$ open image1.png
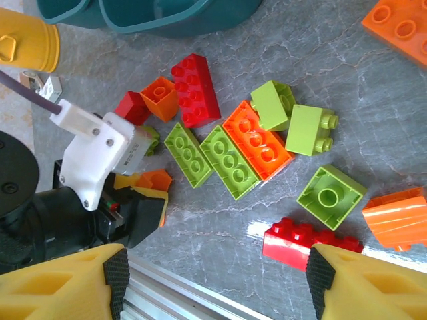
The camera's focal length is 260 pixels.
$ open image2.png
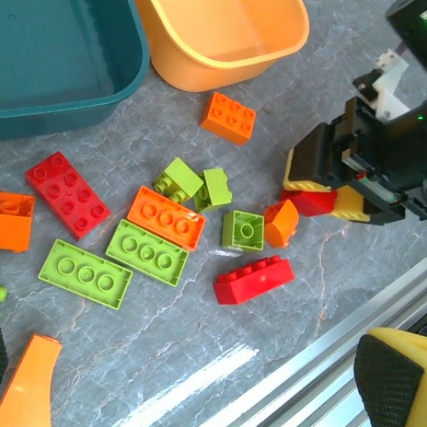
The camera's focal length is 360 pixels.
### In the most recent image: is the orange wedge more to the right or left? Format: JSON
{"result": "left"}

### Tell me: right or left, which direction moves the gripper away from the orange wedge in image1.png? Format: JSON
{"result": "left"}

